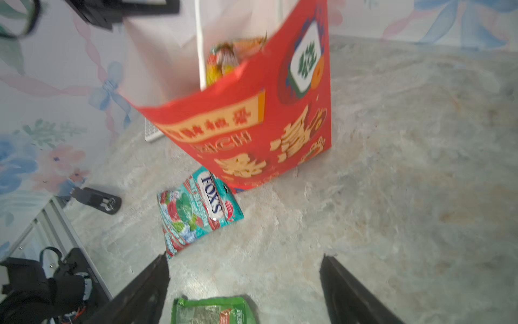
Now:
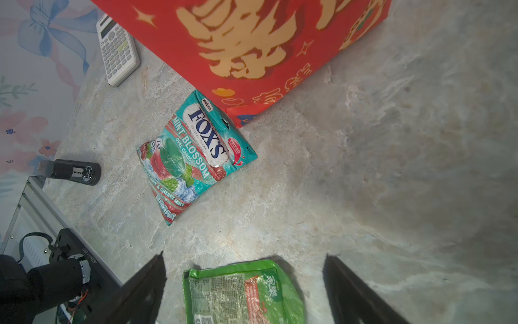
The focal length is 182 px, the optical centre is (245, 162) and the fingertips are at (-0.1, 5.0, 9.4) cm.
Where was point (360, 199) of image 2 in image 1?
[306, 260]
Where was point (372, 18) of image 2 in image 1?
[317, 150]
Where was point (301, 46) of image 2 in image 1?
[271, 167]
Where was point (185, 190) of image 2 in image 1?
[188, 233]
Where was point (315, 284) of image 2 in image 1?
[270, 321]
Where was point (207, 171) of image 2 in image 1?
[207, 221]
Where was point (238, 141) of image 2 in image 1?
[232, 203]
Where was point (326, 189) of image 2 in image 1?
[286, 249]
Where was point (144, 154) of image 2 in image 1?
[163, 200]
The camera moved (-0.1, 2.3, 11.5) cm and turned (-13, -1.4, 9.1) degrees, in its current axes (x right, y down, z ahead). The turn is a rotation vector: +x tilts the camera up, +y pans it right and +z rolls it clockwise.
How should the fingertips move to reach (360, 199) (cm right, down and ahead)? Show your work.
In image 1: (306, 260)
Lens distortion: small
Without the rotation = (306, 260) rotated by (13, 1.4, -9.1) degrees = (316, 203)
Shift in x = 316 - 360 = -44 px
Pixels from centre = 316 - 245 = 71 px
Depth = (focal length * move right - pixels from centre * move ahead) / shift = (182 * (-0.1) - 71 * 11.5) / (-44) = (-18.2 - 816.5) / (-44) = -834.7 / (-44) = 19.0 cm
Right of the camera: about 12.1 cm
Down from the camera: about 3.6 cm
Offset = (right, down, depth) - fingertips = (12.1, 3.6, 19.0) - (-0.1, 5.0, 9.4) = (12.2, -1.4, 9.6) cm
Would closing now pinch that exact spot? no
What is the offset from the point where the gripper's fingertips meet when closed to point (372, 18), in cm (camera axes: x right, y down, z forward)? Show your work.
In image 1: (317, 150)
Lens distortion: small, but non-square pixels can throw off triangulation
Estimated depth: about 17.6 cm
Right of the camera: about 12.4 cm
Down from the camera: about -13.1 cm
Offset = (right, down, depth) - fingertips = (12.4, -13.1, 17.6) - (-0.1, 5.0, 9.4) = (12.5, -18.1, 8.2) cm
Would closing now pinch that exact spot? no
